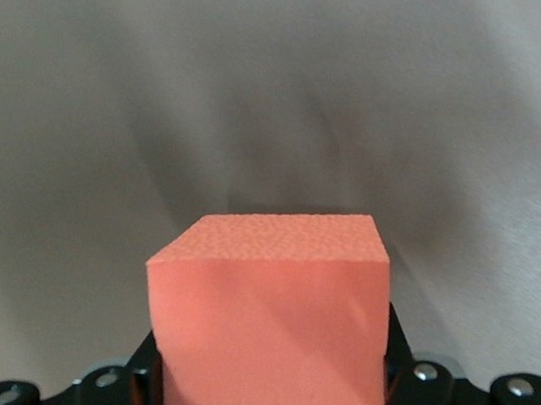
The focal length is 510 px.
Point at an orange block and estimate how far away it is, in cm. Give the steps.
Position in the image: (269, 309)
Edge pixels: (154, 332), (386, 332)
Span in pixels = 386 - 154 = 232 px
True span ≈ 5.6 cm
Depth = focal length × true span / span in pixels = 510 × 5.6 / 232 = 12.3 cm
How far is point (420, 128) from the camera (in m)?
0.19
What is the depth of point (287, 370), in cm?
12.0
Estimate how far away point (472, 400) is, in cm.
11.0
